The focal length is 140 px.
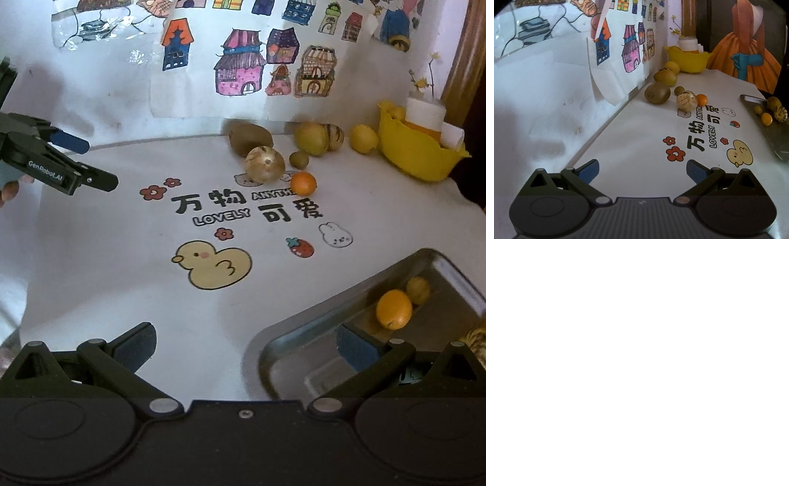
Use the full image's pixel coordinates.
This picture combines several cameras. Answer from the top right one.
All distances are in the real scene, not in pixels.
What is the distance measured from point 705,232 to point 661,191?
0.132 meters

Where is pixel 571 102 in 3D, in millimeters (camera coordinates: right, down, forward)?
(-97, -34, 165)

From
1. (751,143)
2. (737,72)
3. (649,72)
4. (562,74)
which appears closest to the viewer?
(562,74)

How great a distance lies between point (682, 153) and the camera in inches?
8.13

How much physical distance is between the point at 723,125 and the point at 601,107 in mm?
254

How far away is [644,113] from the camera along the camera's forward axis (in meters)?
0.291

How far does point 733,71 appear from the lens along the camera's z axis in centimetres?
72.4

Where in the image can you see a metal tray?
[775,133]

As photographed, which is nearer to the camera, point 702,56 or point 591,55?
point 591,55

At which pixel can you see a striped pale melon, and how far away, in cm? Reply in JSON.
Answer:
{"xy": [686, 100], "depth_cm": 27.3}

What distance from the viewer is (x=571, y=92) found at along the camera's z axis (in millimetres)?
161

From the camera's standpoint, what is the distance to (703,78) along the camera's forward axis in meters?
0.490

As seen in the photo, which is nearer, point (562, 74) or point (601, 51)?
point (562, 74)

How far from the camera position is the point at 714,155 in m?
0.201

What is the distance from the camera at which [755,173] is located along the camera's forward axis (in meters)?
0.161

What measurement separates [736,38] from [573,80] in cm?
95.0

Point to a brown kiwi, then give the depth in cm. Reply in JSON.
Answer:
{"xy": [657, 93], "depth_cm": 29.8}

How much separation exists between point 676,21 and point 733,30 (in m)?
0.420

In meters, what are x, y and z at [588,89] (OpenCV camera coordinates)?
(-0.082, -0.059, 0.193)

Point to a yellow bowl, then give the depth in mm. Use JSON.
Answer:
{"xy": [687, 59], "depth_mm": 460}

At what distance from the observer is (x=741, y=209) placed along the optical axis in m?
0.040
